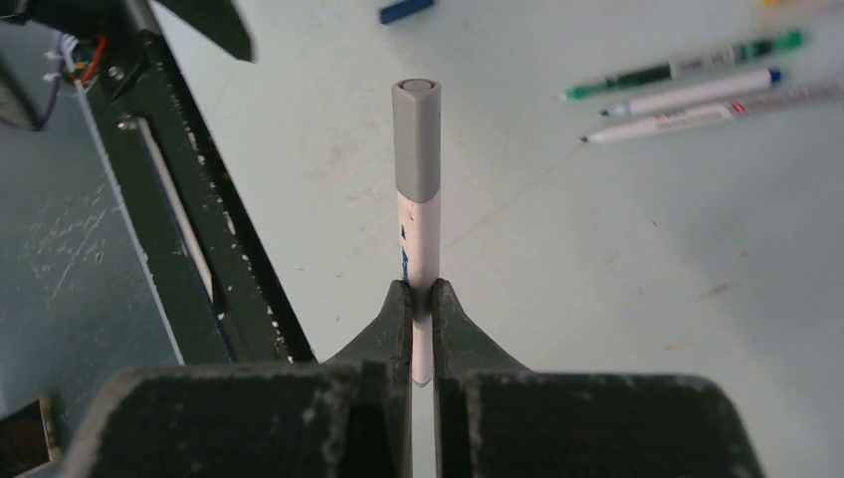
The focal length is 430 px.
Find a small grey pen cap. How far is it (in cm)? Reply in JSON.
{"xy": [417, 94], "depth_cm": 10.3}
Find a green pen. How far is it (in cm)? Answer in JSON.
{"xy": [737, 54], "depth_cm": 22.8}
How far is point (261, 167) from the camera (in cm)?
38.0
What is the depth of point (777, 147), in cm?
22.5
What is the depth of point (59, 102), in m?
0.517
